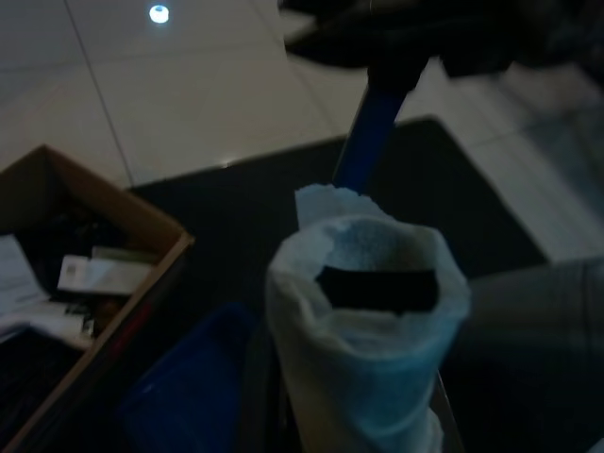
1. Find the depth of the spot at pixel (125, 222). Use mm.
592 mm.
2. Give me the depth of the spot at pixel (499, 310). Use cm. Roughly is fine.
32 cm.
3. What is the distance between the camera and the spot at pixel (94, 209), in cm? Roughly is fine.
61 cm.
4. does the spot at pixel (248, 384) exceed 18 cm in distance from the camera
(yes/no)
No.
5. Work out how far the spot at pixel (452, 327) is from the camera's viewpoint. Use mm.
77 mm.
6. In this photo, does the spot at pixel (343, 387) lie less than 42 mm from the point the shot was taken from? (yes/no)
No.
